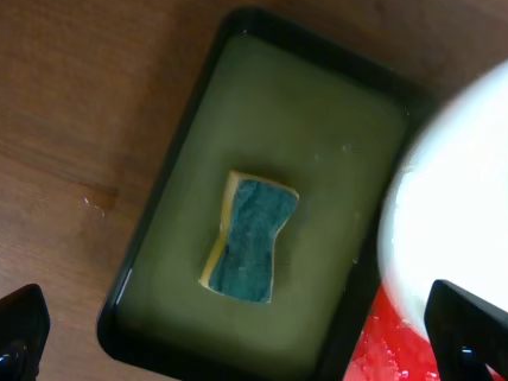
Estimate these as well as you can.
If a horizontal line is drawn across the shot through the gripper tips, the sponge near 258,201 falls above it.
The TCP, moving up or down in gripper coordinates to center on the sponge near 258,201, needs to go 7.7 centimeters down.
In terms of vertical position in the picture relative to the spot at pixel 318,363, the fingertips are further up.
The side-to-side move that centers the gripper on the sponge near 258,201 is 1.4 centimeters to the right.
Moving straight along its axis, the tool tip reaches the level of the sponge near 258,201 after 17.9 centimeters.
